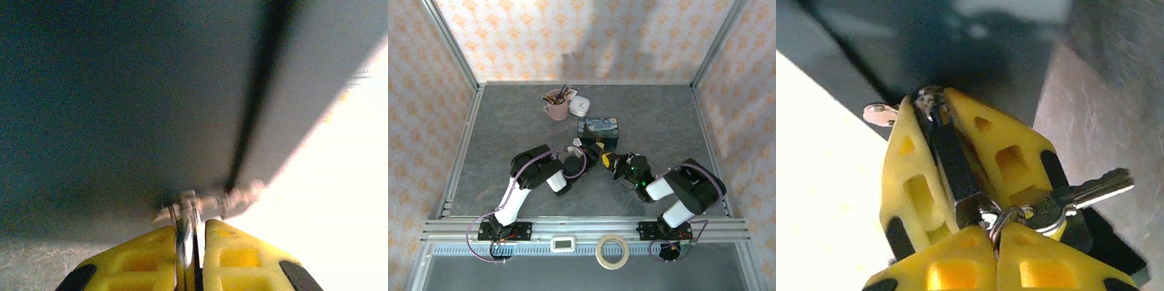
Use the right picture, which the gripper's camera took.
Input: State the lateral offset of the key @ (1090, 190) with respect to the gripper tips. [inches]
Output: Right by 1.1 inches.
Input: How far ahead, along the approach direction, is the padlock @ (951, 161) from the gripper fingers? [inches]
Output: 0.4 inches.
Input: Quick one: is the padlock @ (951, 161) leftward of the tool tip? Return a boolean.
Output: True
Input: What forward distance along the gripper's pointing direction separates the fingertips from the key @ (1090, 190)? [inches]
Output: 0.5 inches.
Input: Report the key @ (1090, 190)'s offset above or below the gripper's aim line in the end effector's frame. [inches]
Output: Up by 0.3 inches.
